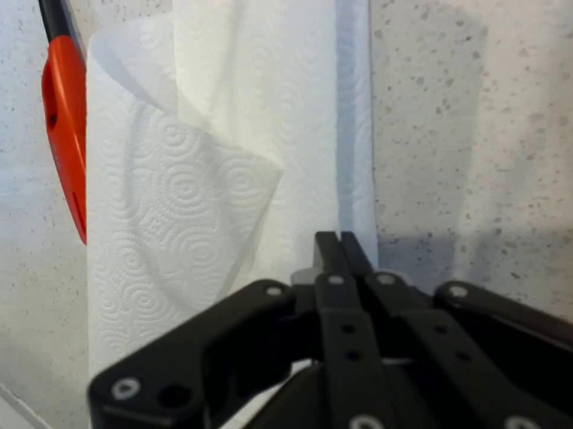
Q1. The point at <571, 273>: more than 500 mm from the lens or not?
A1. No

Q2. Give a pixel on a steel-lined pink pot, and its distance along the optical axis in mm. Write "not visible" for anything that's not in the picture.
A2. not visible

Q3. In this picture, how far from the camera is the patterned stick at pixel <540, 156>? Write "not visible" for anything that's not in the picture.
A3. not visible

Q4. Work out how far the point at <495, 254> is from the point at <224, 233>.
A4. My estimate is 121 mm.

